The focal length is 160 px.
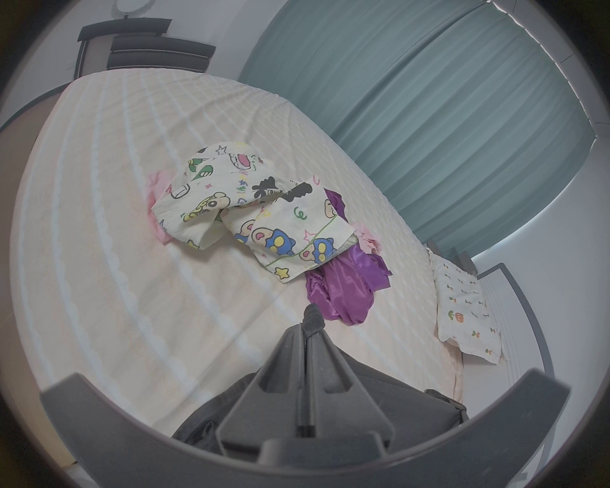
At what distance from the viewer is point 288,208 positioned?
0.221 metres

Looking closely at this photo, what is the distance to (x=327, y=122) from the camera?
1226mm

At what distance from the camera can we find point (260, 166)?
9.75 inches

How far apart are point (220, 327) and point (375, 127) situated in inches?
60.76

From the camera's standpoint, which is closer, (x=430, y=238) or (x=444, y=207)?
(x=444, y=207)

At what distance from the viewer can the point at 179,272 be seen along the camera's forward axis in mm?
174

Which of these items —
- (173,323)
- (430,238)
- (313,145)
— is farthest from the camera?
(430,238)

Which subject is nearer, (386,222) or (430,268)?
(386,222)

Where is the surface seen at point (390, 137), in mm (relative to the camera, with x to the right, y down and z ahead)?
(684, -843, 1075)

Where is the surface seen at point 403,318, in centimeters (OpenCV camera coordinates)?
(28.1, 21.0, 39.9)

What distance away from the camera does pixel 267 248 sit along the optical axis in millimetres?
216

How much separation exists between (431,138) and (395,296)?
1.273m

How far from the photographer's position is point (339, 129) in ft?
4.054

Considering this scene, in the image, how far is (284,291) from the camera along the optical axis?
248mm

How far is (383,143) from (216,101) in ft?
3.977

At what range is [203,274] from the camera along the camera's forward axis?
0.192 metres

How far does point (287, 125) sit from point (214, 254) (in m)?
0.733

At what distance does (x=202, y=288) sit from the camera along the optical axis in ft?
0.597

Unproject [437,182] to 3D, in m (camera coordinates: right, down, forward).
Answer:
(1.041, -0.482, 1.026)

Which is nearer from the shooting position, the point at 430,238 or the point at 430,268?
the point at 430,268

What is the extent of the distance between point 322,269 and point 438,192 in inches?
53.76

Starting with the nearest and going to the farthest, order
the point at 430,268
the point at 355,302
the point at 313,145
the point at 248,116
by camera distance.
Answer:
the point at 355,302 < the point at 248,116 < the point at 313,145 < the point at 430,268

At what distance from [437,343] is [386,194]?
117.5 centimetres
